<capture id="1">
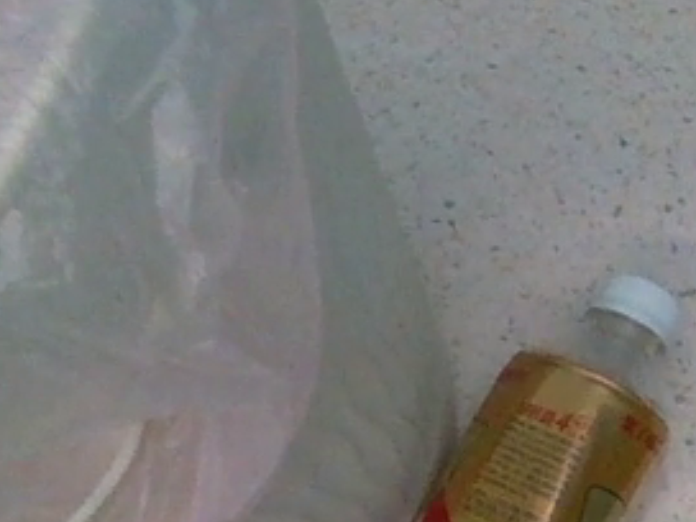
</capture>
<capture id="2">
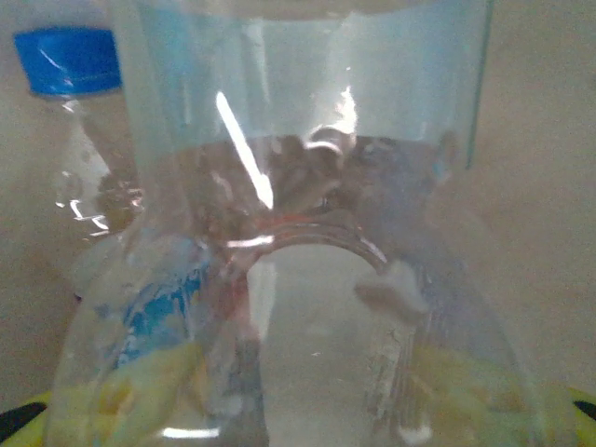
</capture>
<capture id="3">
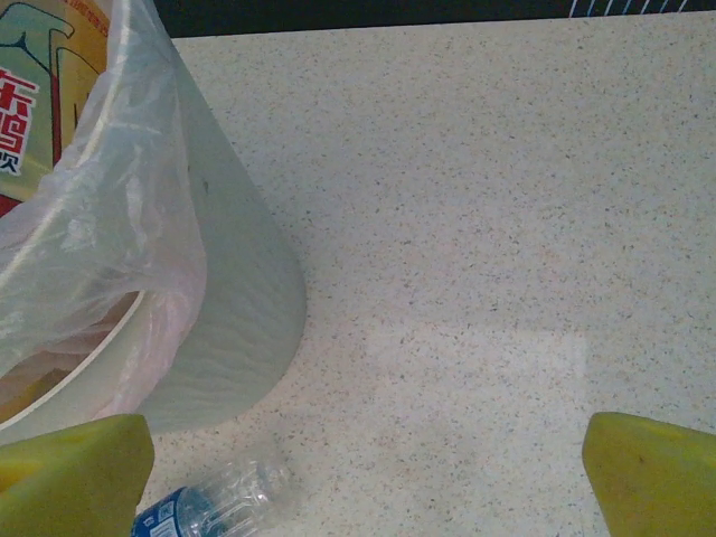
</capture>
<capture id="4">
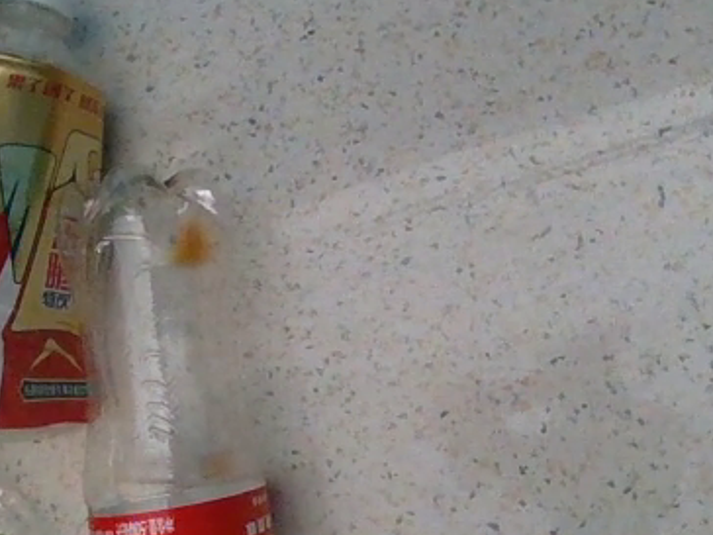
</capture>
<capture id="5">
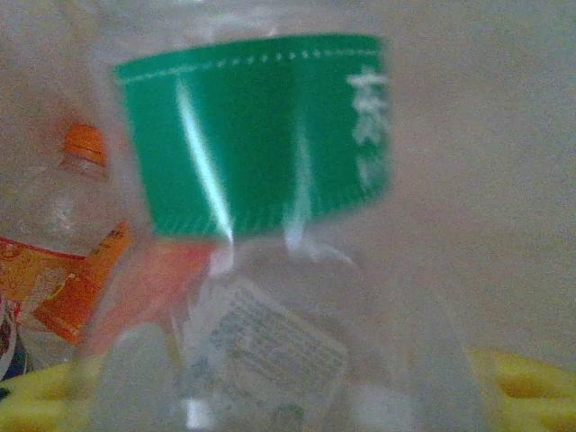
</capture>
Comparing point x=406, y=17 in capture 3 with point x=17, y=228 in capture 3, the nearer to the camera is point x=17, y=228 in capture 3.
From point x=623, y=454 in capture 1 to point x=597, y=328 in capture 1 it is 53 mm.
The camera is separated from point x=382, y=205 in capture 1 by 279 mm.
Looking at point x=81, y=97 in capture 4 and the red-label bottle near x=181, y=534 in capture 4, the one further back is point x=81, y=97 in capture 4.
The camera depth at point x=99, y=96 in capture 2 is 125 mm.
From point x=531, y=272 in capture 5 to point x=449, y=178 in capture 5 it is 111 mm.
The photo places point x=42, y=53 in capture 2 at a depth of 112 mm.
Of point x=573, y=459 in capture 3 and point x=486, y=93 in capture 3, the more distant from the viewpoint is point x=486, y=93 in capture 3.
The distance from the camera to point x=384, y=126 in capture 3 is 476 mm.
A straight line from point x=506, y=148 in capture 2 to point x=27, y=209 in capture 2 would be 191 mm long.
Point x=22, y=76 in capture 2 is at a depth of 121 mm.
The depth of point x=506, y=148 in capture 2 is 136 mm.
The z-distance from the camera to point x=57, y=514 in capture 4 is 321 mm.
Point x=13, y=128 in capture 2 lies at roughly 128 mm from the camera.
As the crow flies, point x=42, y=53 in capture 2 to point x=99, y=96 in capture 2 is 19 mm.
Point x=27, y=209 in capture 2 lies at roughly 148 mm from the camera.
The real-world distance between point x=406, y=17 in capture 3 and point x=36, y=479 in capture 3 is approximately 568 mm.
